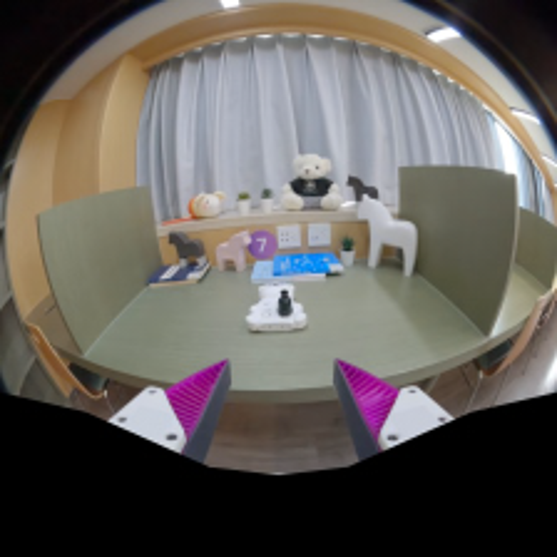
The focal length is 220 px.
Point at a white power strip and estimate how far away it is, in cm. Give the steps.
Pixel: (277, 314)
Edges: (249, 308), (302, 308)
Size in the image = 302 - 249 = 53 px
Physical size ~ 11.9 cm
Distance = focal length * physical size / size in the image = 220 * 11.9 / 53 = 49.4 cm
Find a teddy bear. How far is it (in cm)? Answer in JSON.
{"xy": [312, 180], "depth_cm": 81.3}
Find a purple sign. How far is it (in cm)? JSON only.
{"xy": [262, 247], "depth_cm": 84.5}
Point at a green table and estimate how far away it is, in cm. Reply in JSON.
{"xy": [175, 336], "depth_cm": 46.5}
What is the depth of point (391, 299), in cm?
54.6
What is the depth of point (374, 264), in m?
0.755
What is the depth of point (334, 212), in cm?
78.8
